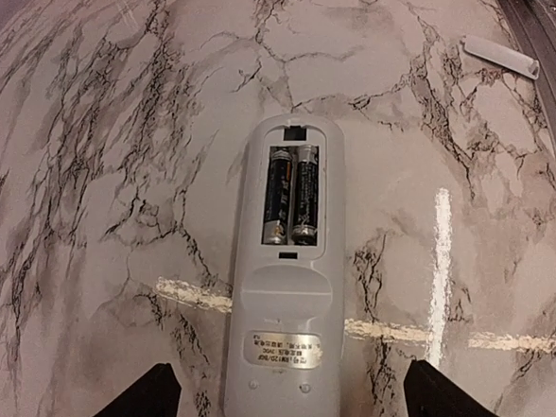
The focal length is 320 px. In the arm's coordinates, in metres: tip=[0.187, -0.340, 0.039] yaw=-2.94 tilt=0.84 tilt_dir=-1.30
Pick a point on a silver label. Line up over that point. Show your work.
Silver label: pixel (266, 348)
Going straight down, the gripper lands at: (293, 380)
Offset right in the image ≈ -0.010 m
Offset up in the image ≈ 0.012 m
Image right, in the arm's axes = (cos(yaw), sin(yaw)) = (cos(-2.94), sin(-2.94)) = (-0.980, -0.200)
Image up, in the arm's axes = (-sin(yaw), cos(yaw)) = (0.200, -0.980)
Move = offset right * image right + offset up * image up = -0.010 * (-0.980, -0.200) + 0.012 * (0.200, -0.980) = (0.012, -0.010) m
Goal = tip + move = (0.187, -0.340) + (0.012, -0.010) = (0.199, -0.350) m
Length of the move = sqrt(0.012^2 + (-0.010)^2) = 0.016 m
Already lined up (within 0.02 m)? 0.016 < 0.02, so yes
